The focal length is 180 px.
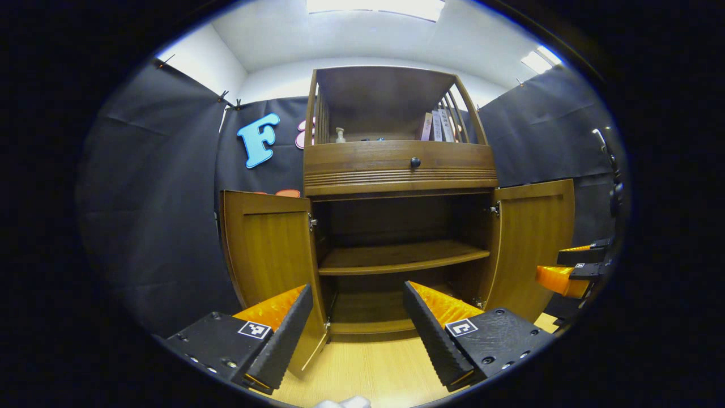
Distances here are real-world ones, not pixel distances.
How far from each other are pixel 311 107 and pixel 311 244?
0.481m

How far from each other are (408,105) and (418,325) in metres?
1.000

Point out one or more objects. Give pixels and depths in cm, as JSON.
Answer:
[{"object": "small dark knob", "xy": [414, 162], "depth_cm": 44.0}, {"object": "small bottle", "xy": [340, 134], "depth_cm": 80.0}]

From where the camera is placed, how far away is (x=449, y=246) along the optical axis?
61.9 cm

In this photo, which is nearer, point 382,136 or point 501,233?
point 501,233

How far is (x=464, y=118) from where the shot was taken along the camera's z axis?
3.542 feet

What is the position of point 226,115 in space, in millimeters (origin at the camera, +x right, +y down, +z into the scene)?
(-902, -697, 819)

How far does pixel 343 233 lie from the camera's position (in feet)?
2.775

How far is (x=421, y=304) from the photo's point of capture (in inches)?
3.97

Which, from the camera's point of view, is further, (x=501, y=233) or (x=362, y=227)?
(x=362, y=227)

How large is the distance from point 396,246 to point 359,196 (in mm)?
359

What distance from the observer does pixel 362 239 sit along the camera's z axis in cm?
84.4

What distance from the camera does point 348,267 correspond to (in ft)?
1.626

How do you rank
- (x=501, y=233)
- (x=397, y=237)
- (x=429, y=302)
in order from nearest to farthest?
(x=429, y=302)
(x=501, y=233)
(x=397, y=237)

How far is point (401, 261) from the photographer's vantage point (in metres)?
0.517

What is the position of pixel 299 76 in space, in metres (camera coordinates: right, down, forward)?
(-0.462, -1.129, 0.976)

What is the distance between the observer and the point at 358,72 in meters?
0.534

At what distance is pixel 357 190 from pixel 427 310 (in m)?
0.389
